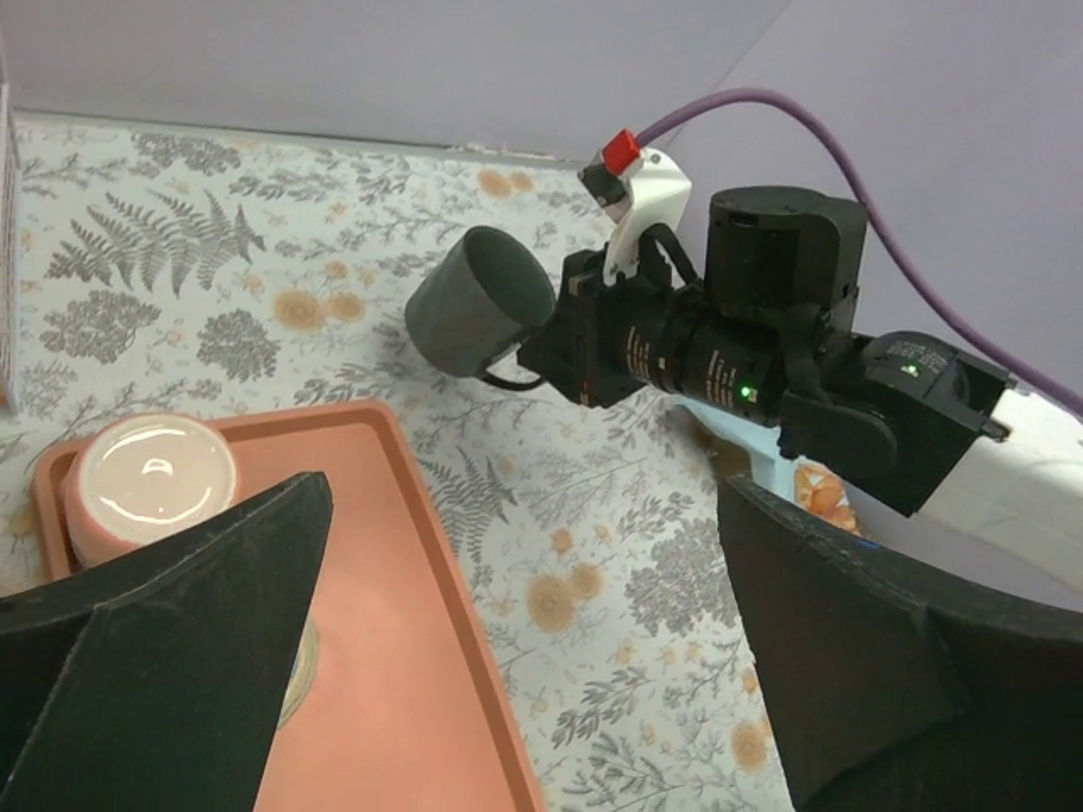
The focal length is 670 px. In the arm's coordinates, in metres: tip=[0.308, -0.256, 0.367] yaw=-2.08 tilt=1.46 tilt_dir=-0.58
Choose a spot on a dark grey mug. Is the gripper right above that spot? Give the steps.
Dark grey mug: pixel (457, 303)
Where the gripper would land: (245, 699)
Offset right in the image ≈ 0.067 m
Offset up in the image ≈ 0.248 m
Image right, in the arm's axes = (cos(yaw), sin(yaw)) = (cos(-2.08), sin(-2.08)) = (-0.487, -0.873)
Image up, in the arm's axes = (-sin(yaw), cos(yaw)) = (0.873, -0.487)
Move = offset right × image right + offset up × image up = 0.067 × (-0.487, -0.873) + 0.248 × (0.873, -0.487) = (0.184, -0.179) m
Goal = tip + move = (0.308, -0.256) + (0.184, -0.179) = (0.492, -0.435) m
Distance to move = √(0.184² + (-0.179)²) = 0.257 m
Lined up (within 0.02 m)? 0.257 ≥ 0.02, so no
